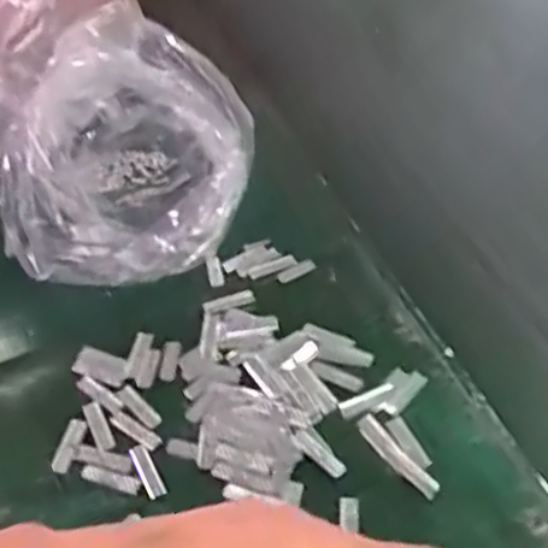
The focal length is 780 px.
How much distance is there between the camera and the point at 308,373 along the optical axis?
1.407 feet

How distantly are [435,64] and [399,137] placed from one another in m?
0.08

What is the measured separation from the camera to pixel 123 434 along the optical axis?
16.18 inches

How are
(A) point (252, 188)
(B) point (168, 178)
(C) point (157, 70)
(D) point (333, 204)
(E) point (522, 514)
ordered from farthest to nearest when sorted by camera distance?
(D) point (333, 204) → (A) point (252, 188) → (B) point (168, 178) → (C) point (157, 70) → (E) point (522, 514)

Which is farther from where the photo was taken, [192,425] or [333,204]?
[333,204]

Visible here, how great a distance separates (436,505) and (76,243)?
273mm

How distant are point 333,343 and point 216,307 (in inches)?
2.92

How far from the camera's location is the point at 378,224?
0.79 meters

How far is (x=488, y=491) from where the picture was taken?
0.38 meters

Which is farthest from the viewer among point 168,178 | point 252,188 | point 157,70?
point 252,188

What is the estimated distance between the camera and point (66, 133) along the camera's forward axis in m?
0.51

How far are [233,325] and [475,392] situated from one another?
0.461 feet

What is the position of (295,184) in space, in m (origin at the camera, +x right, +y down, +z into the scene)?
(0.020, -0.082, 0.709)

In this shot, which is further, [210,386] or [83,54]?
[83,54]

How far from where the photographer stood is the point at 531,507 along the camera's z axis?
1.241ft

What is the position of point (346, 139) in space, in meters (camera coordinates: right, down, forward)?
(0.068, -0.127, 0.731)

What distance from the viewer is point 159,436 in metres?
0.41

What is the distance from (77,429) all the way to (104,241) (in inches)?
5.42

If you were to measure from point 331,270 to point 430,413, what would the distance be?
0.11 meters

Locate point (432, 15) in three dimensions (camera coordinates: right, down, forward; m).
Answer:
(0.147, -0.239, 0.710)

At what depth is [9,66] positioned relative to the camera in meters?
0.56

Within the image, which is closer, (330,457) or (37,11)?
(330,457)

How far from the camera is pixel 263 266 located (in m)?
0.49
